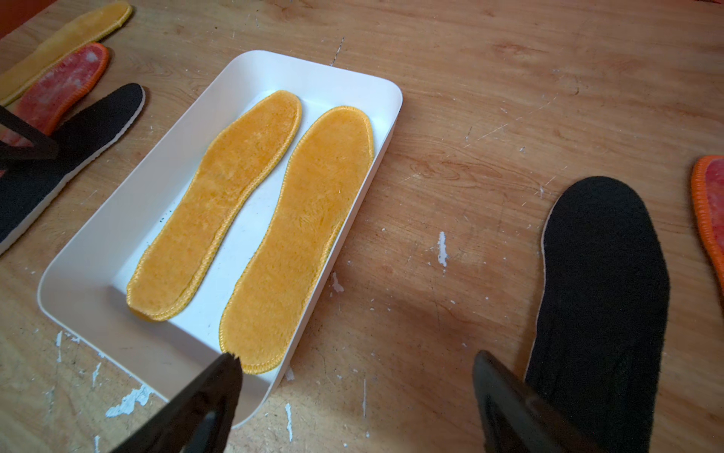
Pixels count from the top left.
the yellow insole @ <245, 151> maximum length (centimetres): 23.5
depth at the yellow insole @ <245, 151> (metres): 0.251
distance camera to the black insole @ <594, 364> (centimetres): 16.4
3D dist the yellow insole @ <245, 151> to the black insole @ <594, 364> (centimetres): 31.5
